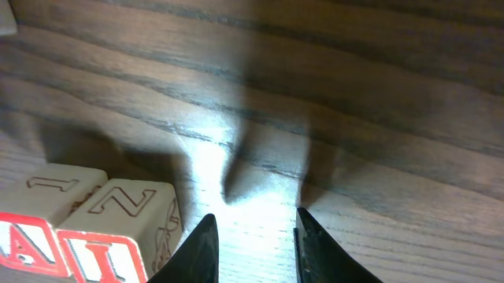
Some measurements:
The block at pixel (120, 234) is positioned to the gripper's left.
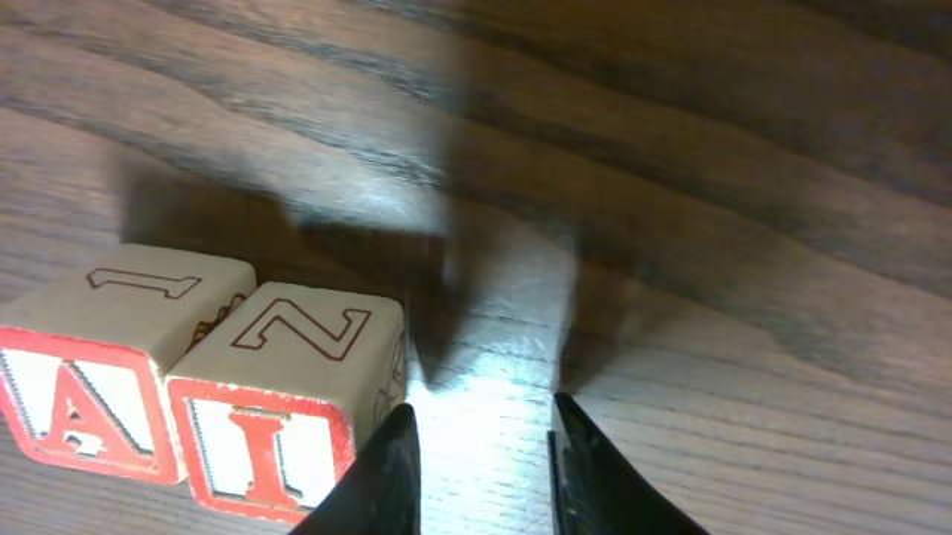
The block at pixel (100, 332) is positioned to the gripper's left.
